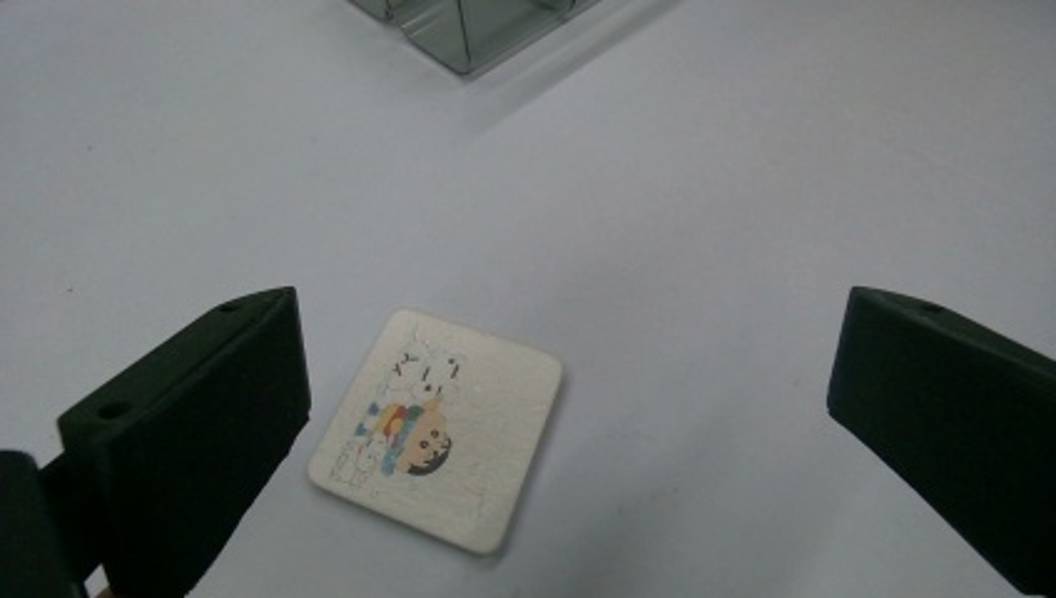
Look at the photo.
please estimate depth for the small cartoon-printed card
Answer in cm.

14.9 cm

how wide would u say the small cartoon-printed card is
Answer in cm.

5.6 cm

